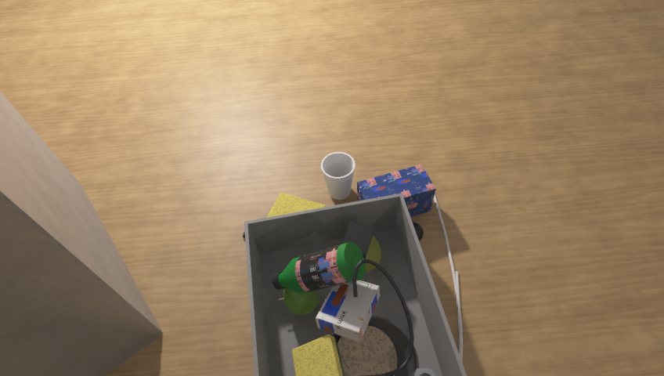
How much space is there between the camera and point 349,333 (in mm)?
653

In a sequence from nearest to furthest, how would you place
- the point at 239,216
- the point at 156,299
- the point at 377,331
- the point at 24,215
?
the point at 24,215, the point at 377,331, the point at 156,299, the point at 239,216

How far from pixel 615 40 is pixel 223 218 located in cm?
122.5

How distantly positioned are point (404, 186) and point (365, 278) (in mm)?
199

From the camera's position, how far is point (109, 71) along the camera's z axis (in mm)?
1264

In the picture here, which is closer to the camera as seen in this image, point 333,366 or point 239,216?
point 333,366

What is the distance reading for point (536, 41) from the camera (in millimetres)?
1251

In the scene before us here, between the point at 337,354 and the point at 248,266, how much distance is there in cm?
20.6

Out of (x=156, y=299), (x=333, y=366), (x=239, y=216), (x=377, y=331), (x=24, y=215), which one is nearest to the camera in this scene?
(x=24, y=215)

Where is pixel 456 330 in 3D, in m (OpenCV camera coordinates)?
(0.223, 0.257, 0.753)

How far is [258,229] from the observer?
2.593 feet

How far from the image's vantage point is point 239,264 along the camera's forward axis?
85.4cm

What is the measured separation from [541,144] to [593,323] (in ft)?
1.43

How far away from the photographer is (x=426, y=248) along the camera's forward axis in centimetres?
85.5

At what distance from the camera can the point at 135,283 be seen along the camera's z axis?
0.84 meters

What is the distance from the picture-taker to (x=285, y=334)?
762 mm

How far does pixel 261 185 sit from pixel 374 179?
27.6cm

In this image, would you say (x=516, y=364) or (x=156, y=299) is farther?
(x=156, y=299)

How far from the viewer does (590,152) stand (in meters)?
0.98

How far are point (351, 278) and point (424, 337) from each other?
0.21m

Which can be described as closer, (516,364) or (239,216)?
(516,364)

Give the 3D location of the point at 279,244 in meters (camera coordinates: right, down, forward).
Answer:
(-0.107, 0.113, 0.846)

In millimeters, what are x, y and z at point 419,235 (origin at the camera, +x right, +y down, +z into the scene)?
(174, 94, 835)
